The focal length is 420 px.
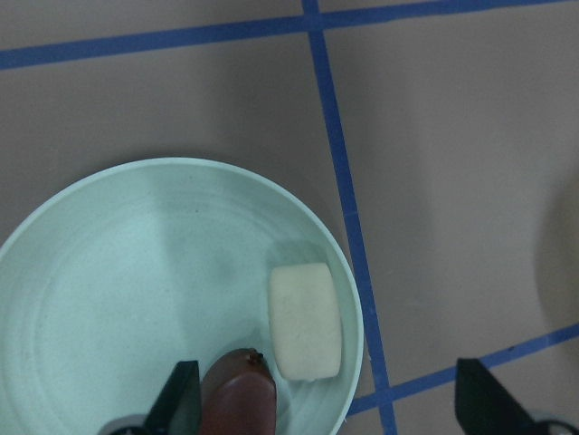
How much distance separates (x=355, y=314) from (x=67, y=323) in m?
0.148

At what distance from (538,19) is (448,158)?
113 mm

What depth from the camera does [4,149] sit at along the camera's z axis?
19.9cm

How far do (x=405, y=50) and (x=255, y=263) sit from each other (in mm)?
153

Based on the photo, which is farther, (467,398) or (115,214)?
(115,214)

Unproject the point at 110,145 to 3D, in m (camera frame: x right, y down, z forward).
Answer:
(-0.092, -0.036, 0.211)

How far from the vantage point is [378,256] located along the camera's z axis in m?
0.253

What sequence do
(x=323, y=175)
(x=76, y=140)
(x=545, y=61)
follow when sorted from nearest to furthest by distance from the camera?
(x=76, y=140)
(x=323, y=175)
(x=545, y=61)

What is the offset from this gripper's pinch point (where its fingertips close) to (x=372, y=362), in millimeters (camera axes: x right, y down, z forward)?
(36, 30, 96)

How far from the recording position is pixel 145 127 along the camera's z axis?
0.705 feet

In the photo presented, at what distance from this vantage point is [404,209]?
0.837 ft

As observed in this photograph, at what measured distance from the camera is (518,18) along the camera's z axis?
268mm

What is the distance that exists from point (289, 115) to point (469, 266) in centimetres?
15.0

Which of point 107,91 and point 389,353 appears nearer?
point 107,91

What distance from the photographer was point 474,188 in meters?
0.267

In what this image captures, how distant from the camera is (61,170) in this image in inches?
8.12

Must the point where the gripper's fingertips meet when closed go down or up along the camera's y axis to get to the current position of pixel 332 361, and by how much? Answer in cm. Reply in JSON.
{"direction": "down", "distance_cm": 2.0}

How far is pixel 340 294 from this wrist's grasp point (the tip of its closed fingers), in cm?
7.4

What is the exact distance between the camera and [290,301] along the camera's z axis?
222mm

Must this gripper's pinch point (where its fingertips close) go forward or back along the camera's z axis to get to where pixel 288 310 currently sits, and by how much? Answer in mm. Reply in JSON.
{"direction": "forward", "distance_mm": 61}

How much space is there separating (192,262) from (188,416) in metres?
0.101

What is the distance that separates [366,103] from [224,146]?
0.087 metres

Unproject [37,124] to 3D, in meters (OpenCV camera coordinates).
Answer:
(-0.124, -0.045, 0.202)

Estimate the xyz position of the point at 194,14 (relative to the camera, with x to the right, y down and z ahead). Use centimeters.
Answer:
(-5.2, -10.5, 21.7)

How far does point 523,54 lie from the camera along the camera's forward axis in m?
0.270

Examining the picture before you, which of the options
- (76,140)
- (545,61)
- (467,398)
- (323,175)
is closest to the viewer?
(467,398)

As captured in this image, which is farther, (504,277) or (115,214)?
(504,277)
